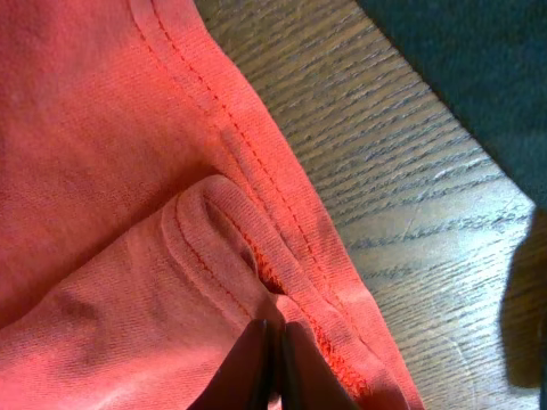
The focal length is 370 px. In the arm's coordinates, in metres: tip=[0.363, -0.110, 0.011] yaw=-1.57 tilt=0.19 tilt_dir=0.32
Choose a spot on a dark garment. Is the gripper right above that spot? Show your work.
Dark garment: pixel (525, 62)
Going straight down, the gripper lands at: (275, 313)
Gap right in the picture ≈ 0.060 m
Gap up in the picture ≈ 0.070 m
Picture right, in the arm's axes = (cos(yaw), sin(yaw)) = (cos(-1.57), sin(-1.57)) = (0.001, -1.000)
Picture up, in the arm's axes = (-sin(yaw), cos(yaw)) = (1.000, 0.001)
Move = gap right · picture right + gap up · picture up = 0.060 · (0.001, -1.000) + 0.070 · (1.000, 0.001) = (0.070, -0.060) m
Target = tip + move = (0.363, -0.110) + (0.070, -0.060) = (0.433, -0.170) m
Length of the move = √(0.070² + (-0.060)²) = 0.092 m
Lined up (within 0.02 m)? 0.092 ≥ 0.02, so no
